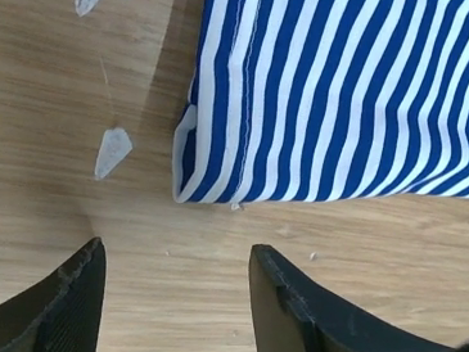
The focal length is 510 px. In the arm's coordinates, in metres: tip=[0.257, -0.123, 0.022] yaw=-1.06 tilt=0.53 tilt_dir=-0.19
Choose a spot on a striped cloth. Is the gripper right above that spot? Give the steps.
Striped cloth: at (400, 41)
Where the gripper would land: (165, 230)
Gap right in the image ≈ 0.075 m
Gap up in the image ≈ 0.056 m
Image right, in the arm's axes = (cos(yaw), sin(yaw)) = (cos(-1.06), sin(-1.06)) = (0.489, -0.872)
Image up, in the arm's axes = (-sin(yaw), cos(yaw)) = (0.872, 0.489)
Move = gap right × image right + gap up × image up = 0.075 × (0.489, -0.872) + 0.056 × (0.872, 0.489) = (0.086, -0.038) m
Target = tip + move = (0.257, -0.123) + (0.086, -0.038) = (0.343, -0.161) m
Distance to move = √(0.086² + (-0.038)²) = 0.094 m
Lined up (within 0.02 m)? 0.094 ≥ 0.02, so no
